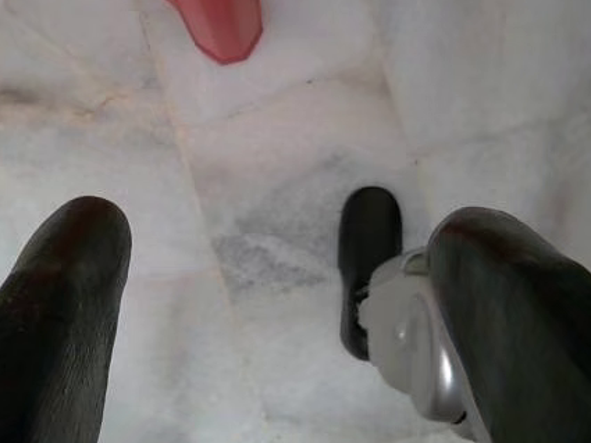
Straight-line distance, point <377, 182> to point <150, 82>, in inches? 11
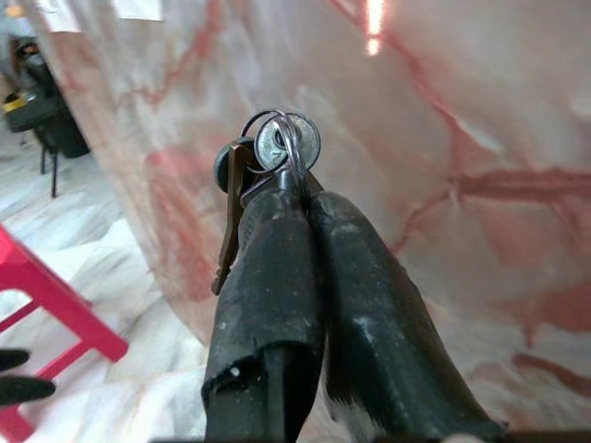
Straight-line distance, point <274, 173> to point <548, 21>, in inches? 3
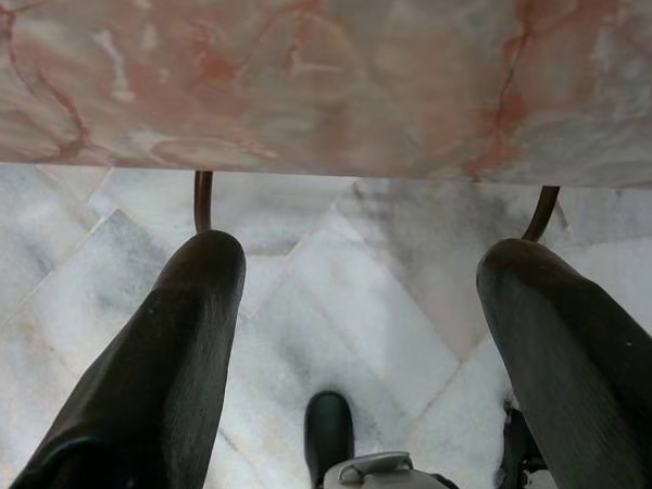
Straight-line distance, point <27, 49> to point <456, 324>, in inches? 24
